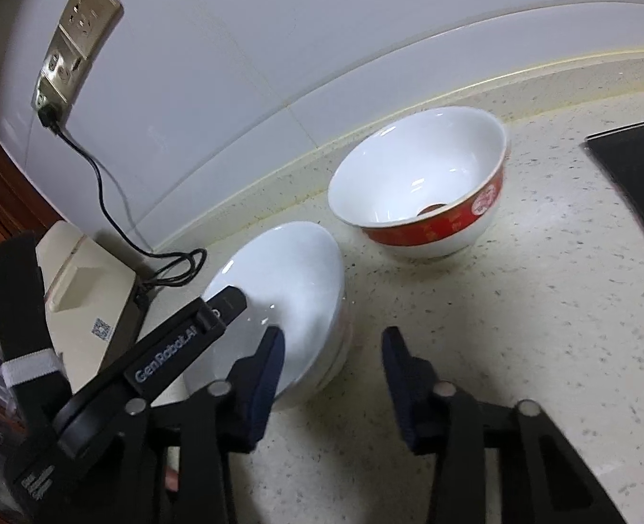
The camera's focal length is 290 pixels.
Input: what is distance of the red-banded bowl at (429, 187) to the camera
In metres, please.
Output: About 0.184 metres
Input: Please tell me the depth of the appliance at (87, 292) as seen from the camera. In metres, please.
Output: About 0.308 metres
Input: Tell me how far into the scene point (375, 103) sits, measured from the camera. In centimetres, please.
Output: About 22.9 centimetres
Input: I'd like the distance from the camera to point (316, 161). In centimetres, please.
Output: About 27.6 centimetres
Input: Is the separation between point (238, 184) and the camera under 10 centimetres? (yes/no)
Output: No
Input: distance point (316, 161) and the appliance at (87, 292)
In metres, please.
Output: About 0.352 metres
